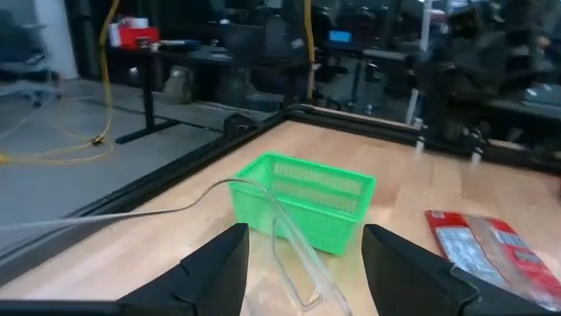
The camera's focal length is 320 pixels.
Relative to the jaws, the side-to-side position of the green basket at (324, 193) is 5.4cm to the right.
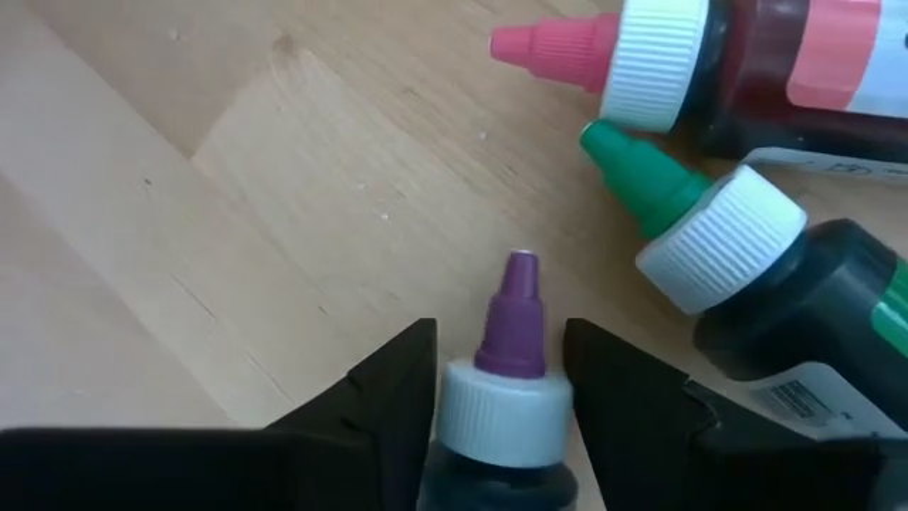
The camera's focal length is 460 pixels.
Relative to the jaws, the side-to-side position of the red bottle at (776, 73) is 4.3cm to the right.
